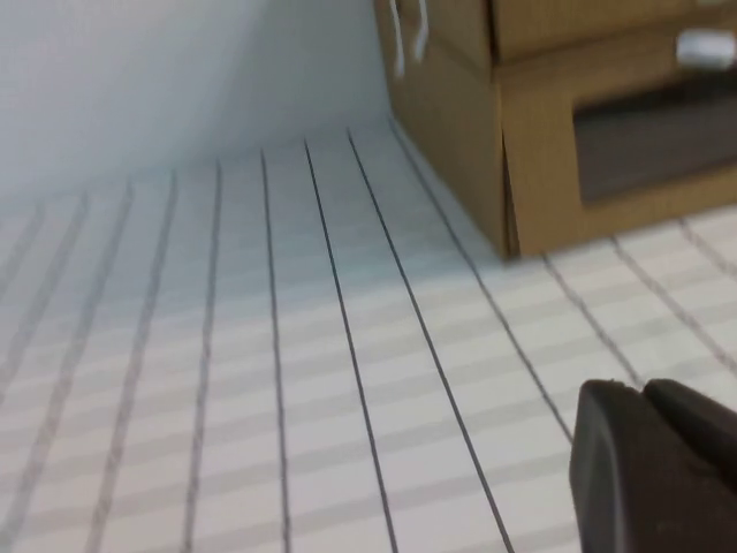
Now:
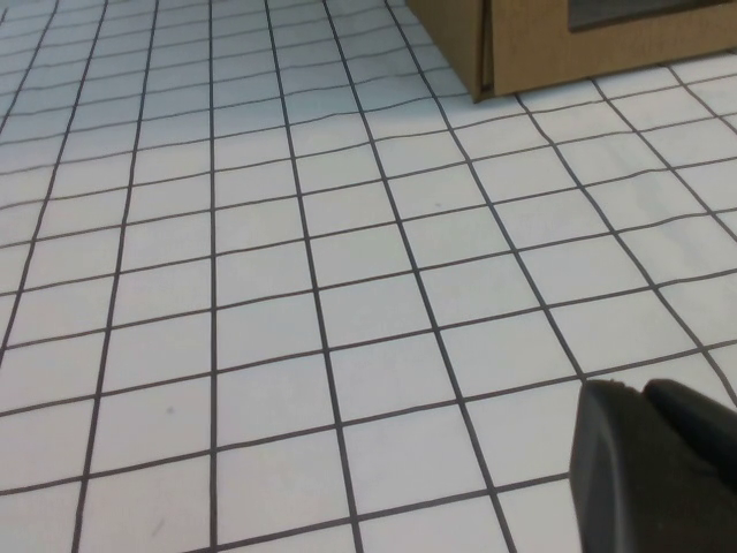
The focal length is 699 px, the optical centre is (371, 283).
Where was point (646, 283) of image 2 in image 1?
hidden
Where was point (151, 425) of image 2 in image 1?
out of view
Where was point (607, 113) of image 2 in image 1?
[625, 269]
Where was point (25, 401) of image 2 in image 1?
out of view
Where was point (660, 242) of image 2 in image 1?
hidden
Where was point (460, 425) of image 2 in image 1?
out of view
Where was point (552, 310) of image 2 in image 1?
hidden
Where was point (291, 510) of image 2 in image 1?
out of view
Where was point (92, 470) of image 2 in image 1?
out of view
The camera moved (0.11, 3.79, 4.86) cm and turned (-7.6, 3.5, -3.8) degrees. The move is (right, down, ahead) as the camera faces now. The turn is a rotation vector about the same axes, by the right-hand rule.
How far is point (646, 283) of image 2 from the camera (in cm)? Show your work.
Match in image 1: hidden, so can't triangulate
Estimated depth ≈ 29.8 cm
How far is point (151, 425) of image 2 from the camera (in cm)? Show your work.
Match in image 1: out of view, so can't triangulate
Estimated depth ≈ 27.1 cm
